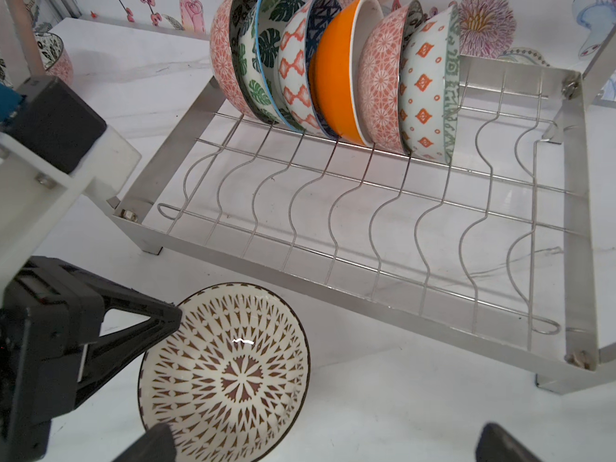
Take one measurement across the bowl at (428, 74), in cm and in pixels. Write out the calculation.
Real size ≈ 4.4 cm
Edges: (400, 84), (457, 85)
Size in pixels = √((457 - 400)² + (85 - 84)²) = 57 px
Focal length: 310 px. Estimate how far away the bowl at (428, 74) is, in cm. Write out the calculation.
Distance from the camera = focal length × real size / size in pixels = 310 × 4.4 / 57 = 23.9 cm
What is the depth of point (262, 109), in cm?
30.9
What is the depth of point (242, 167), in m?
0.367
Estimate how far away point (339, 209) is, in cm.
33.0
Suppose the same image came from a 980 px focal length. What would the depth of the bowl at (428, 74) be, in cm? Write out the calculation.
Distance from the camera = focal length × real size / size in pixels = 980 × 4.4 / 57 = 75.6 cm
